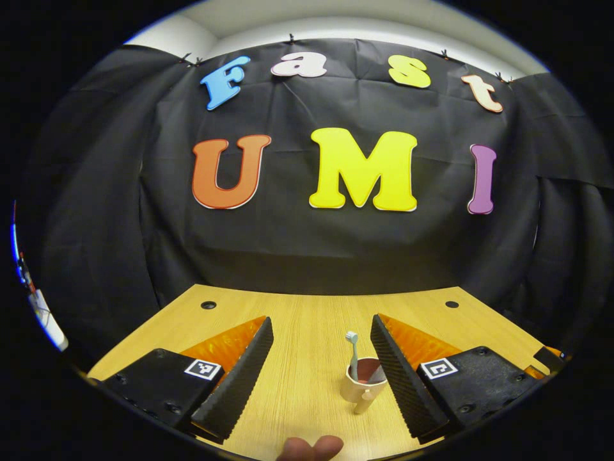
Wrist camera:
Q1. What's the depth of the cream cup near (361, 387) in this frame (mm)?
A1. about 204 mm

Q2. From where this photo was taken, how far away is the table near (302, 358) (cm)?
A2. about 33.8 cm

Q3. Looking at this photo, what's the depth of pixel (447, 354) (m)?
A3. about 0.069 m

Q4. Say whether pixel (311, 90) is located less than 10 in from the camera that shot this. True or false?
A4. false

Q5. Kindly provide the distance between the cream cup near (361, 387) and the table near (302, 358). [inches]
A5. about 6.5 in

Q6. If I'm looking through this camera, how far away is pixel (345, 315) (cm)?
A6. about 53.1 cm

